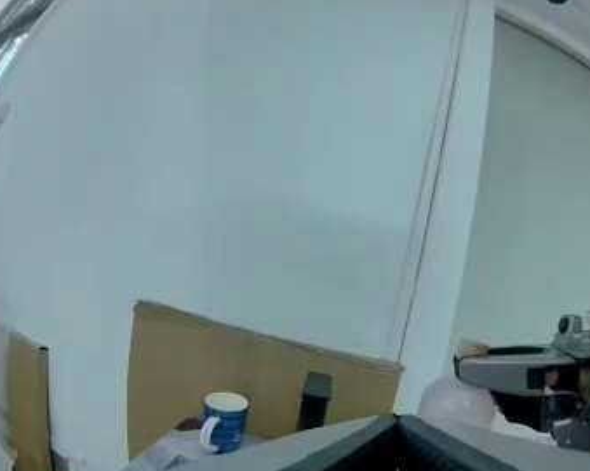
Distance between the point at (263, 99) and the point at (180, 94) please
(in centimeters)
26.1 centimeters
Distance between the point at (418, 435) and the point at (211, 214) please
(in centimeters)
62.1 centimeters
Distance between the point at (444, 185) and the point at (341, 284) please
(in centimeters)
32.6 centimeters
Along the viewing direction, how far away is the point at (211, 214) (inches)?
24.9 inches
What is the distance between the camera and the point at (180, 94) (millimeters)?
754 millimeters
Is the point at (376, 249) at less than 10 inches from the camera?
Nope
